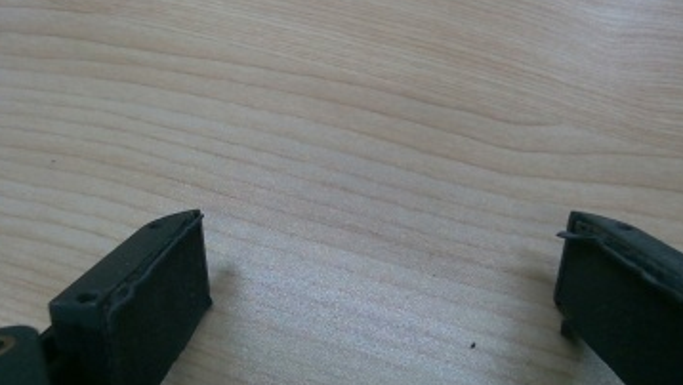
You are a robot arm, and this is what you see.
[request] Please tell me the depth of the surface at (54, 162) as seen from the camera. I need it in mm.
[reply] The surface at (54, 162) sits about 120 mm away.
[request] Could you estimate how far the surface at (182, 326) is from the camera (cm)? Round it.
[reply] I'd say 8 cm.
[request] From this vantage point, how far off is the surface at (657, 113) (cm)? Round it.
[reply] 13 cm from the camera.
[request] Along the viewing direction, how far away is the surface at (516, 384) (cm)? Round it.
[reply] That's 9 cm.
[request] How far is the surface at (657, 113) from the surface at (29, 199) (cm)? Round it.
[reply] Looks like 19 cm.
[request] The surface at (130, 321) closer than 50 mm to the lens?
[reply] no
